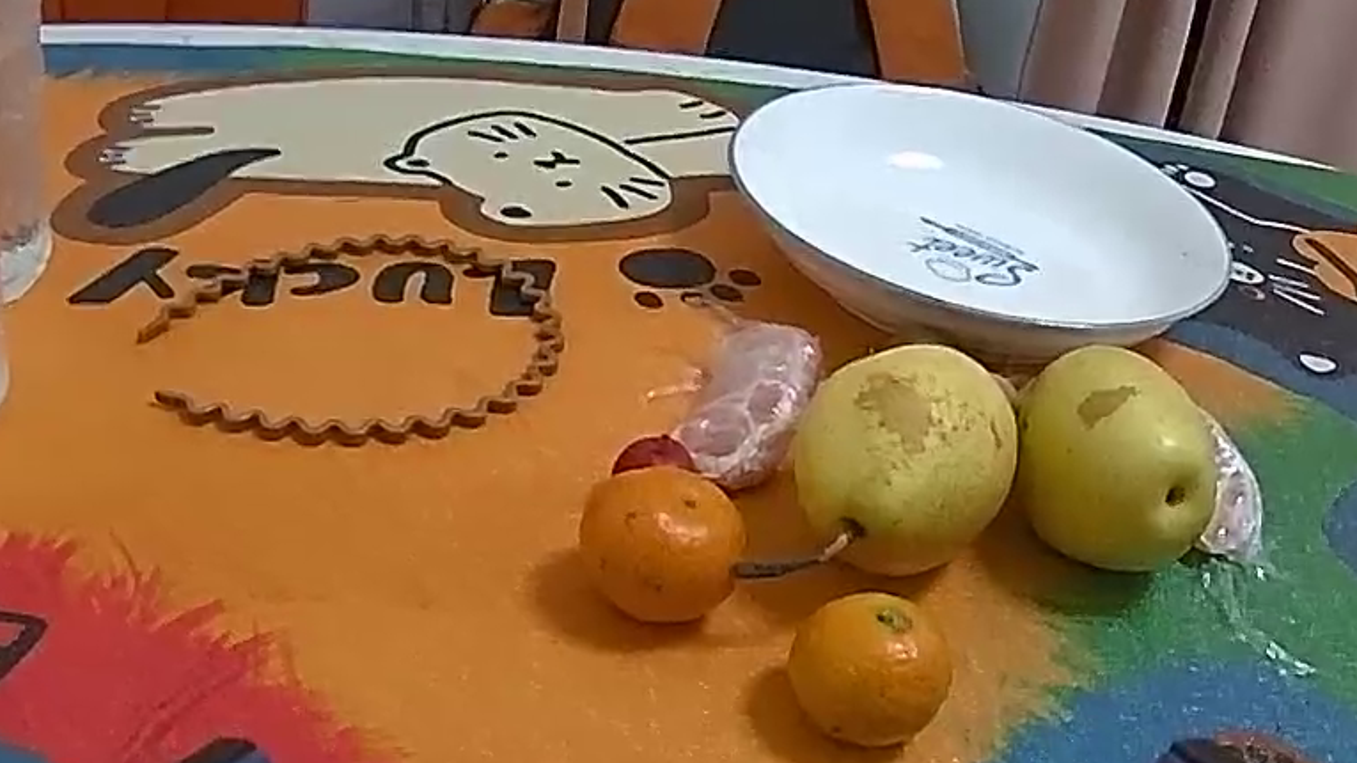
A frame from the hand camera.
Operator: Is the small orange near [866, 666] narrow enough to fit in the gripper, which opens to 1.8 centimetres? (Y/N)
Robot: N
Operator: To move the white plate near [983, 226] onto the spot where the small orange near [866, 666] is, which way and how far in camera left/right, up/down and forward/back? Report lengths in cm.
Robot: left 8.0, down 14.7, back 25.0
